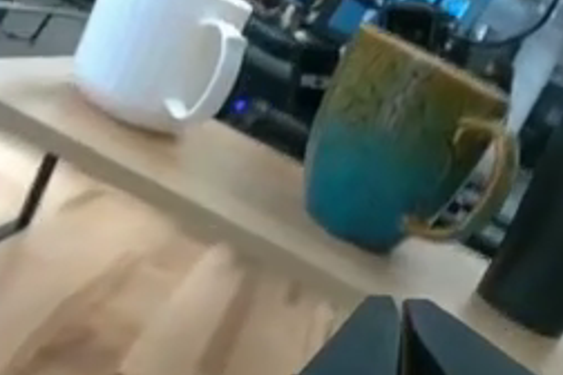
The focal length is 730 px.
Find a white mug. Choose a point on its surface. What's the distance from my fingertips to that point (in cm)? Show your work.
Where the fingertips would meet: at (401, 327), depth ≈ 11.0 cm
White mug: at (161, 39), depth ≈ 40.6 cm
Ahead = object depth - fingertip depth = 40.6 - 11.0 = 29.6 cm
Right of the fingertips ≈ -10.7 cm
Down from the fingertips ≈ -11.0 cm
Distance = √(ahead² + right² + down²) = √(29.6² + (-10.7)² + (-11.0)²) = 33.3 cm
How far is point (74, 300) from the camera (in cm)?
53.4
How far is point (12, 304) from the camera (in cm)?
49.0
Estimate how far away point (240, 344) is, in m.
0.592
